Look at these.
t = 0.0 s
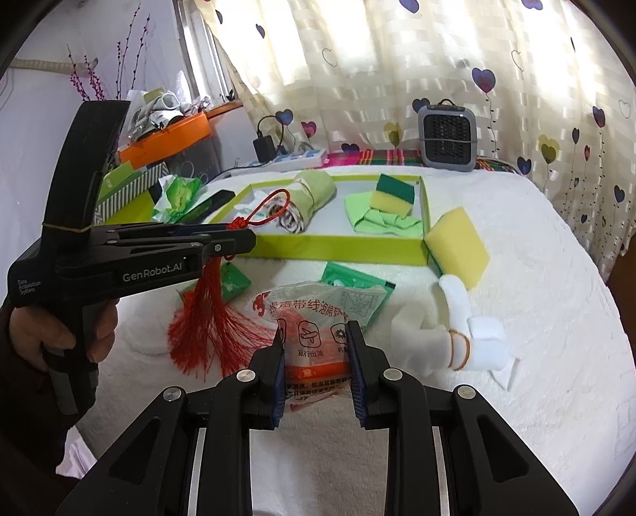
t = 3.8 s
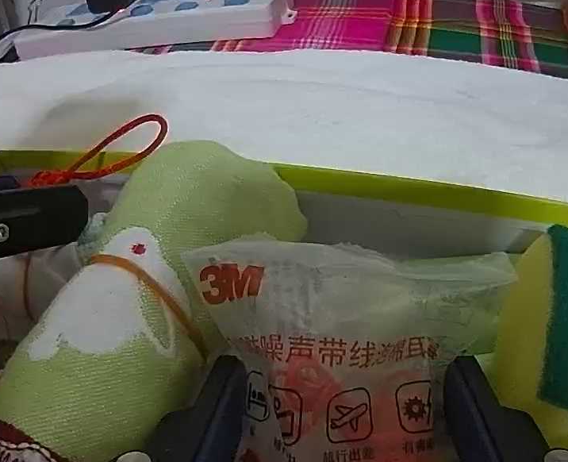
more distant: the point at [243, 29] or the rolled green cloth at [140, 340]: The point at [243, 29].
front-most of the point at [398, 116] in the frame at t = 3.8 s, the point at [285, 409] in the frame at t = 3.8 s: The point at [285, 409] in the frame at t = 3.8 s.
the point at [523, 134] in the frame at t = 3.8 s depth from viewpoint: 216 millimetres.
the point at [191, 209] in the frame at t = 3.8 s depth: 127 millimetres.
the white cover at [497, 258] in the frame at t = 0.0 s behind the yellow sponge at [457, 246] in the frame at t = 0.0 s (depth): 33 millimetres.
